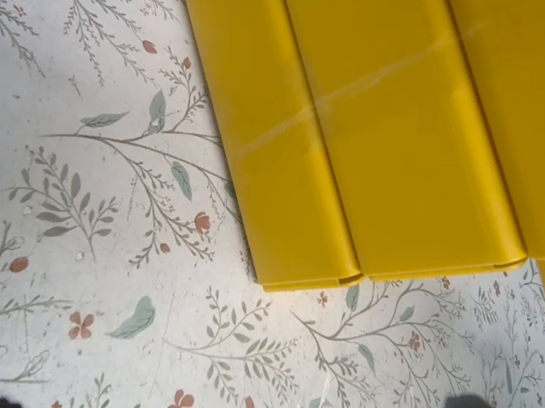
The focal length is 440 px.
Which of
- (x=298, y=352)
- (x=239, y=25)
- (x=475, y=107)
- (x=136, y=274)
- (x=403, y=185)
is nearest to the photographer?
(x=475, y=107)

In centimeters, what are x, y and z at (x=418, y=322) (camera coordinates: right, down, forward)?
(12.4, 9.5, 41.0)

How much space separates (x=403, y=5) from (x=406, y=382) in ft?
0.954

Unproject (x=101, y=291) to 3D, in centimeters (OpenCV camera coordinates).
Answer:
(-8.4, 3.9, 20.9)

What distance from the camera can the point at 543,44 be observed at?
161 millimetres

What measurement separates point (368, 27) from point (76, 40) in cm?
14.9

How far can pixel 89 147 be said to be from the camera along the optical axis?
0.711ft

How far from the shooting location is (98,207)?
215 millimetres

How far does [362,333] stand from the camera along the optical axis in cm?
35.0

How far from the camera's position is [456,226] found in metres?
0.190

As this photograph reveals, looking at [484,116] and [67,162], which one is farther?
[67,162]

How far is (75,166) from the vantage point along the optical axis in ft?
0.689

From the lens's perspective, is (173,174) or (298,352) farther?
(298,352)

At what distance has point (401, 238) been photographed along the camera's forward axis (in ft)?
0.683

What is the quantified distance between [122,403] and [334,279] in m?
0.118

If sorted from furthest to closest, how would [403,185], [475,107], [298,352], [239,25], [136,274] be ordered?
[298,352]
[239,25]
[136,274]
[403,185]
[475,107]

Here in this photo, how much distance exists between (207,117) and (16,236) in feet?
0.440

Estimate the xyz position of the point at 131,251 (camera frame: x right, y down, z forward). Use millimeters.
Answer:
(-74, 22, 225)

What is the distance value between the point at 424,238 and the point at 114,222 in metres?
0.148

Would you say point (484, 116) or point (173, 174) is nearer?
point (484, 116)

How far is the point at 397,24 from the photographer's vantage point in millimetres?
188

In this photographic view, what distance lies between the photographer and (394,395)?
36.5cm

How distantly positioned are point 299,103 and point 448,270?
10.0cm
